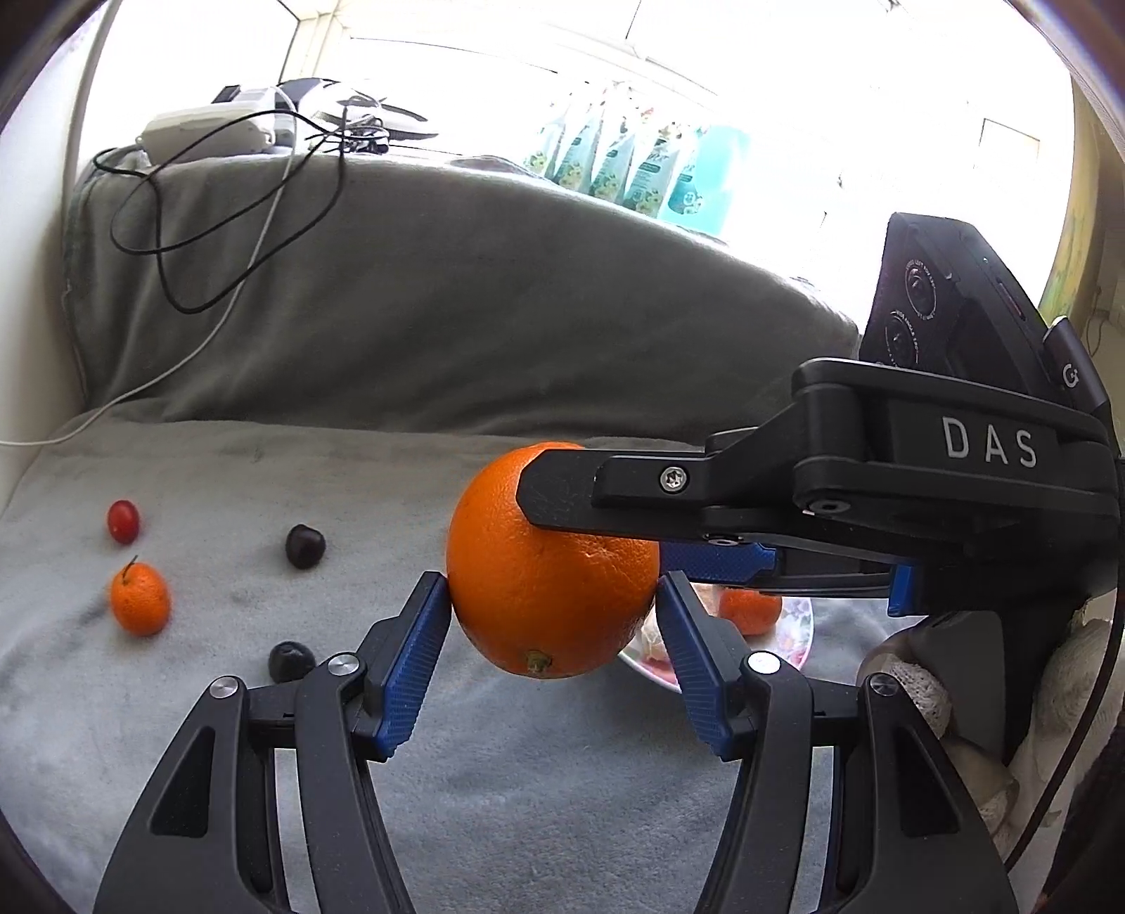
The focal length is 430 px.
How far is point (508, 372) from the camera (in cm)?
35.2
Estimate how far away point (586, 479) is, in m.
0.09
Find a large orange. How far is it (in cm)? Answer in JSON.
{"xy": [548, 604], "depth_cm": 9.6}
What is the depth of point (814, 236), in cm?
116.9
